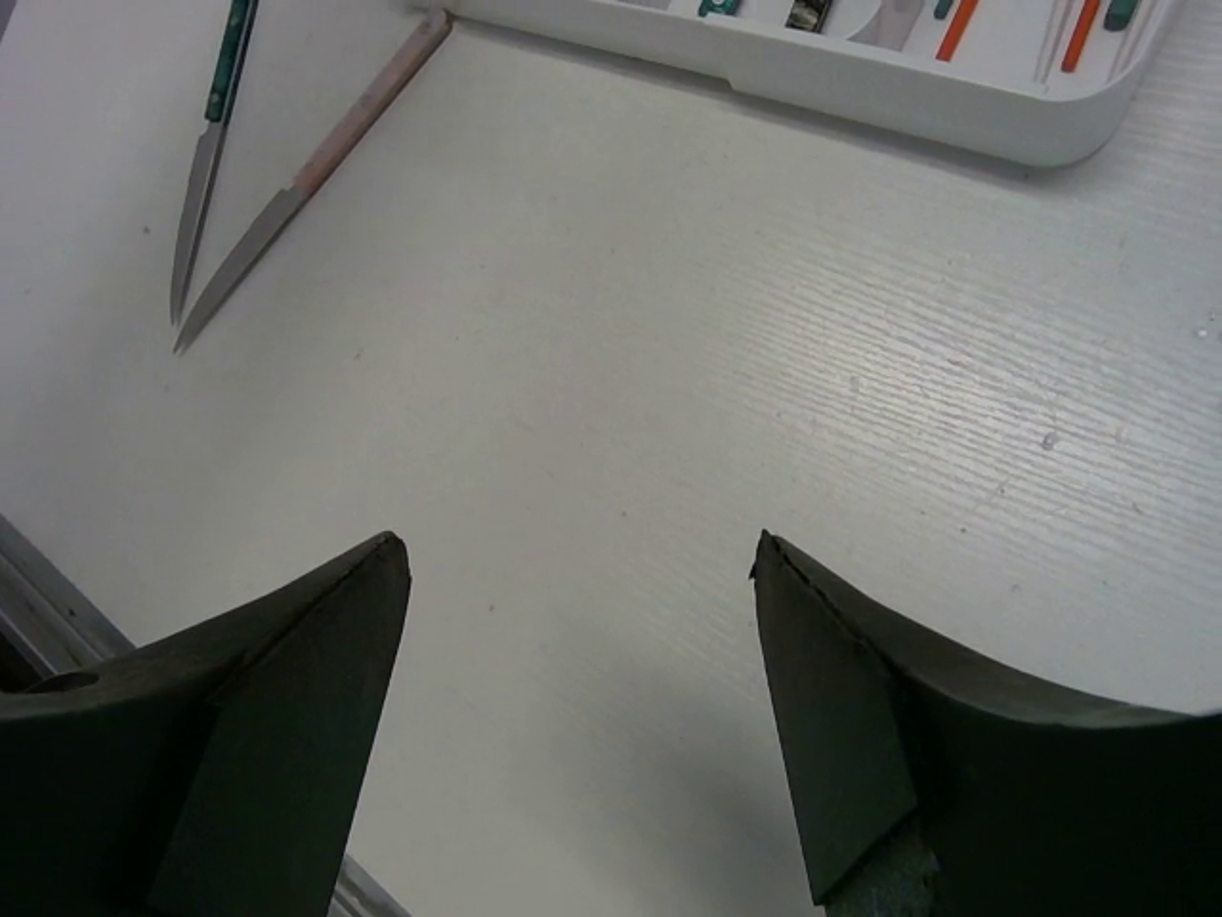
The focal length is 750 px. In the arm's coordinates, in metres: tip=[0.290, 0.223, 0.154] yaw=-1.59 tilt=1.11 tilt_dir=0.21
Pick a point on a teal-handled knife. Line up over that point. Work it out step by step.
Teal-handled knife: at (222, 85)
Spot straight below the gripper: (753, 577)
Gap right in the image: about -0.296 m
Gap up in the image: about 0.281 m
Image right, in the arm's axes = (cos(yaw), sin(yaw)) = (cos(-1.59), sin(-1.59)) = (-0.019, -1.000)
Image up, in the arm's axes = (-sin(yaw), cos(yaw)) = (1.000, -0.019)
Move = gap right * image right + gap up * image up = -0.296 * (-0.019, -1.000) + 0.281 * (1.000, -0.019) = (0.287, 0.291) m
Goal = tip + move = (0.290, 0.223) + (0.287, 0.291) = (0.577, 0.514) m
Distance to move = sqrt(0.287^2 + 0.291^2) = 0.409 m
Lined up before the move (within 0.02 m)? 0.409 >= 0.02, so no
